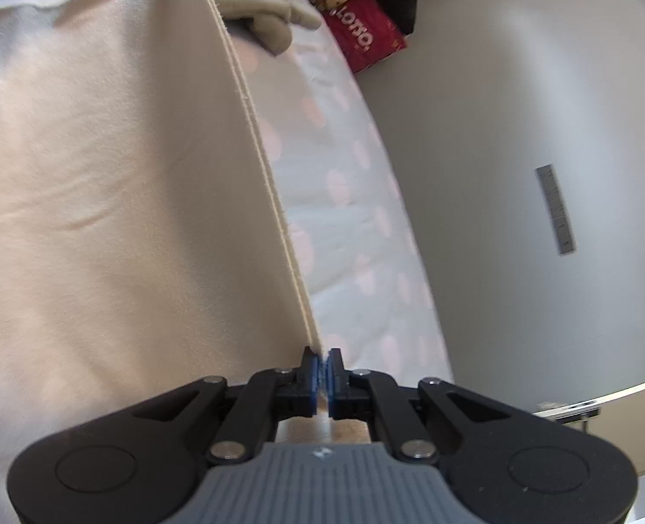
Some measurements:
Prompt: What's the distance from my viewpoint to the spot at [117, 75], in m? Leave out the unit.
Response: 0.200

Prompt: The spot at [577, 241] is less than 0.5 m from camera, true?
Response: No.

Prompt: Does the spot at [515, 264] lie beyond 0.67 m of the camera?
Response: Yes.

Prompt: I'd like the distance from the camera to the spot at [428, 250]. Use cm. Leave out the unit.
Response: 154.7

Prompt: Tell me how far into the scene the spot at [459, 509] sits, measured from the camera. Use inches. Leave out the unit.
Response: 1.5

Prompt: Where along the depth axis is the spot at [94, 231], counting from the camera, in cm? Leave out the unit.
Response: 17.8

